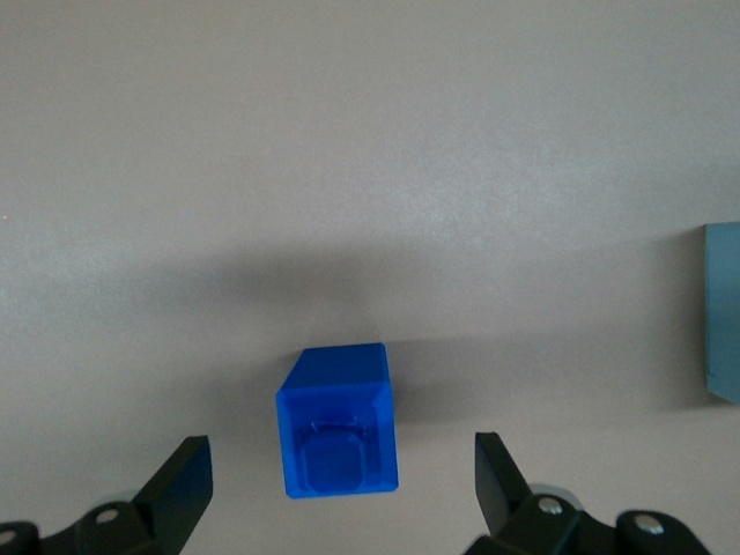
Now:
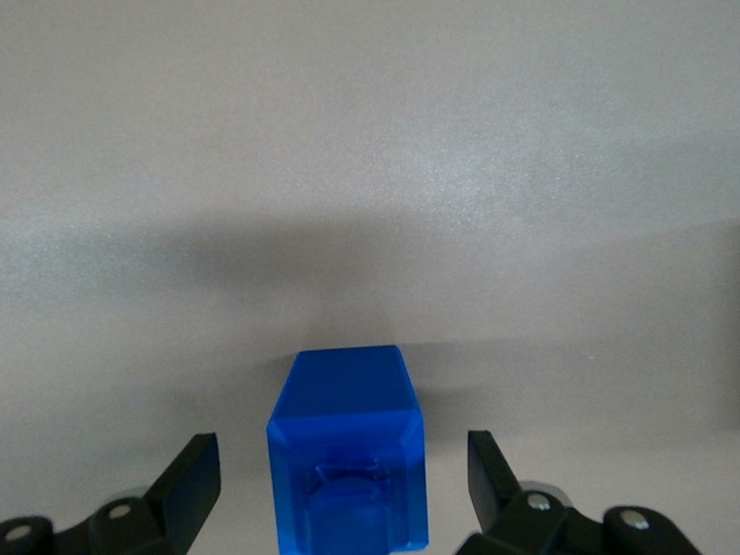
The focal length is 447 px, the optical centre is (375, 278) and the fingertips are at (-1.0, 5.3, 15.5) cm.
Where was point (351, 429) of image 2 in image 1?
[337, 396]
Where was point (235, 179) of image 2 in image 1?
[252, 212]
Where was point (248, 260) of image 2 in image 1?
[262, 276]
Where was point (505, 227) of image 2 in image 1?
[467, 245]
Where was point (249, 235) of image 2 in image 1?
[263, 256]
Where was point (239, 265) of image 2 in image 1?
[256, 279]
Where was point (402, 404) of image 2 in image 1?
[376, 378]
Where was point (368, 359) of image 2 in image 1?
[357, 351]
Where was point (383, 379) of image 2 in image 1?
[364, 363]
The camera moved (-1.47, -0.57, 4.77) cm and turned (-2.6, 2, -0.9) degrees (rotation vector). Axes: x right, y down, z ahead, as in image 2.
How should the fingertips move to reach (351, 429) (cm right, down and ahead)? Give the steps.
In image 1: (337, 396)
Lens distortion: small
Corrected for the turn = (337, 396) rotated by (2.6, -2, 0.9) degrees = (320, 374)
Shift in y = 374 − 429 = -55 px
Pixels from centre = 374 − 278 = 96 px
Depth = (focal length × move down − pixels from centre × move ahead) / shift = (447 × (-0.57) − 96 × 4.77) / (-55) = (-254.79 − 457.92) / (-55) = -712.71 / (-55) = 13.0 cm
Right of the camera = (x − centre x) × depth / focal length = (351 − 375) × 13.0 / 447 = -0.7 cm
Down from the camera = (y − centre y) × depth / focal length = (429 − 278) × 13.0 / 447 = 4.4 cm
Offset = (right, down, depth) − fingertips = (-0.7, 4.4, 13.0) − (-1.0, 5.3, 15.5) = (0.3, -0.9, -2.5) cm
Between the fingers? maybe
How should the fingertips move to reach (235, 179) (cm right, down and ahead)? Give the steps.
In image 1: (252, 212)
Lens distortion: small
Corrected for the turn = (252, 212) rotated by (2.6, -2, 0.9) degrees = (235, 188)
Shift in y = 188 − 179 = 9 px, too small to triangulate
Depth by eye ≈ 18.8 cm
Right of the camera = (x − centre x) × depth / focal length = (235 − 375) × 18.8 / 447 = -5.9 cm
Down from the camera = (y − centre y) × depth / focal length = (179 − 278) × 18.8 / 447 = -4.2 cm
Offset = (right, down, depth) − fingertips = (-5.9, -4.2, 18.8) − (-1.0, 5.3, 15.5) = (-4.9, -9.5, 3.3) cm
Between the fingers? no
